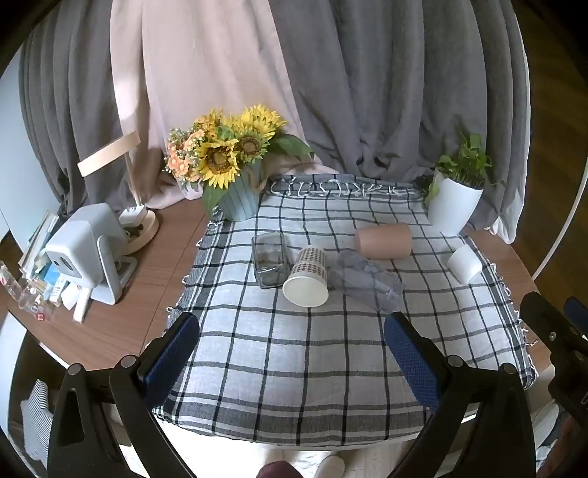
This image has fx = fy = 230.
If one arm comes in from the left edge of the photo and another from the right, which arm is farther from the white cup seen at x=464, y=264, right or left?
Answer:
left
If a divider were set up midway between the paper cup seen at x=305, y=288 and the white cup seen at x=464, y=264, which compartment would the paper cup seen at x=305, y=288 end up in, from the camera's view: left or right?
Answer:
left
